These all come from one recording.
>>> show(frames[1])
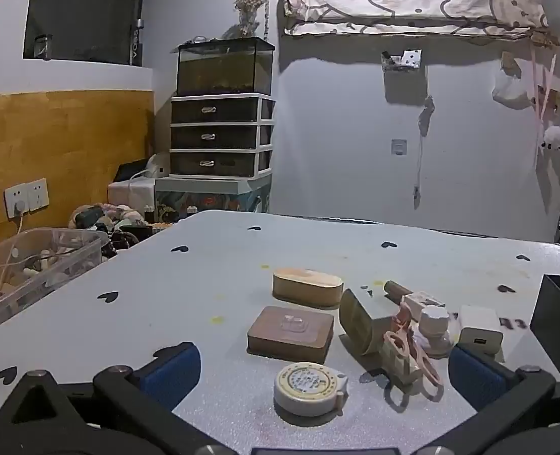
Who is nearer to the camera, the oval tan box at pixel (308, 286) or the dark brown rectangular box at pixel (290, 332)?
Weighing the oval tan box at pixel (308, 286) against the dark brown rectangular box at pixel (290, 332) for camera distance, the nearer is the dark brown rectangular box.
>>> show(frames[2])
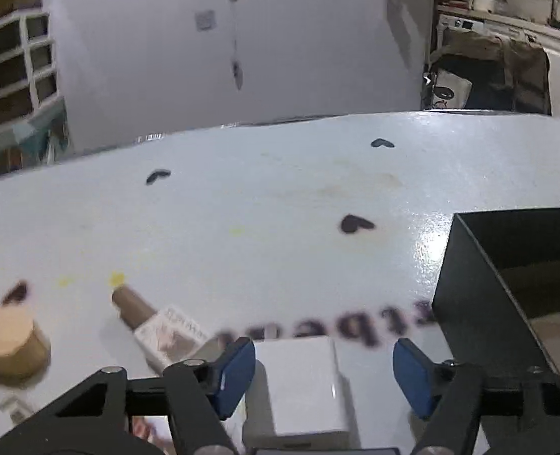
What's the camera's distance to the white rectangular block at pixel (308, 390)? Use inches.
The photo places the white rectangular block at pixel (308, 390) at a depth of 5.9 inches.
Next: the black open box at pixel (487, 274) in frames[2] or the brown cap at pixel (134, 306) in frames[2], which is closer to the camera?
Weighing the black open box at pixel (487, 274) in frames[2] against the brown cap at pixel (134, 306) in frames[2] for camera distance, the nearer is the black open box.
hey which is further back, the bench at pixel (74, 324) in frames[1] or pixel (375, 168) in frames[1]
Comparing the bench at pixel (74, 324) in frames[1] with pixel (375, 168) in frames[1], the object at greater depth is pixel (375, 168) in frames[1].
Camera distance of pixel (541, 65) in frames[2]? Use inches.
The photo places pixel (541, 65) in frames[2] at a depth of 36.6 inches.
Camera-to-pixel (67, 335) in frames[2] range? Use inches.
Pixel (67, 335) in frames[2] appears at a camera distance of 8.5 inches.
